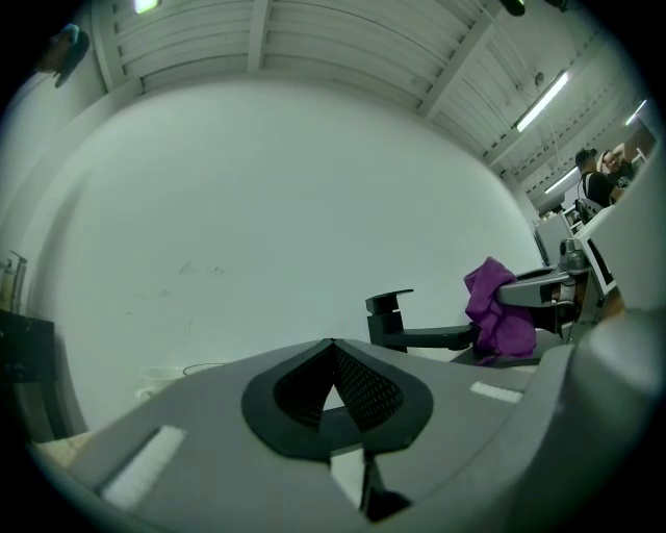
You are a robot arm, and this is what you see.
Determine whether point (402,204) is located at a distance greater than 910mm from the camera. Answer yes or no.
No.
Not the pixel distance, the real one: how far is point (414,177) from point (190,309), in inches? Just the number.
30.2
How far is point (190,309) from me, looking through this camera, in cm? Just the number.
20.1
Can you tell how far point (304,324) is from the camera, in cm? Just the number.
25.2
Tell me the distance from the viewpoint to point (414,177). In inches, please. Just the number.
21.0
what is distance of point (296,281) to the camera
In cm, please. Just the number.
27.4
